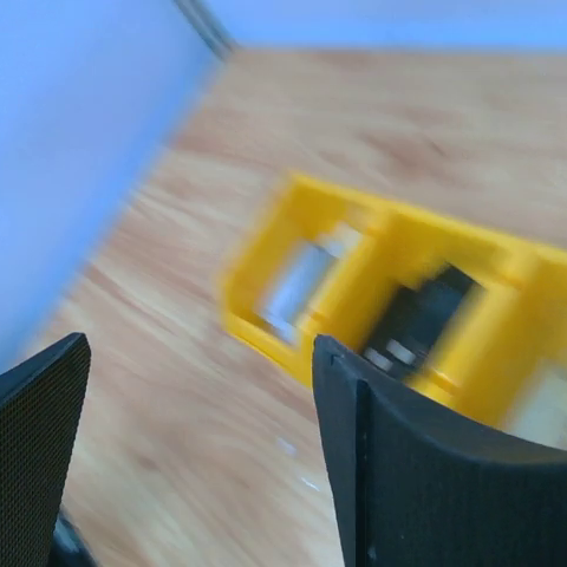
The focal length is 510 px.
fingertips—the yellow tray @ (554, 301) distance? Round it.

About 0.35 m from the yellow tray @ (554, 301).

